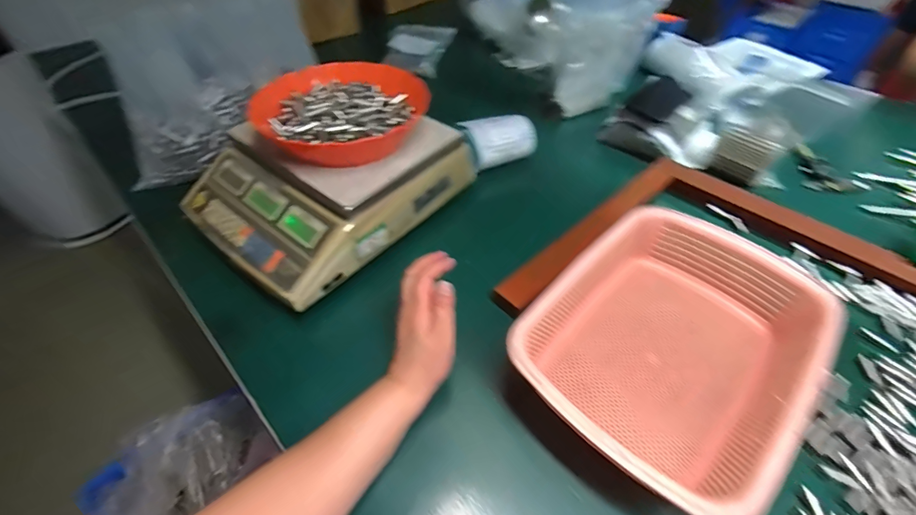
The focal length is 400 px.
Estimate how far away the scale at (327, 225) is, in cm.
54.9
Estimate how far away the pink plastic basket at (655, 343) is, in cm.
39.6
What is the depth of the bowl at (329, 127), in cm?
52.6
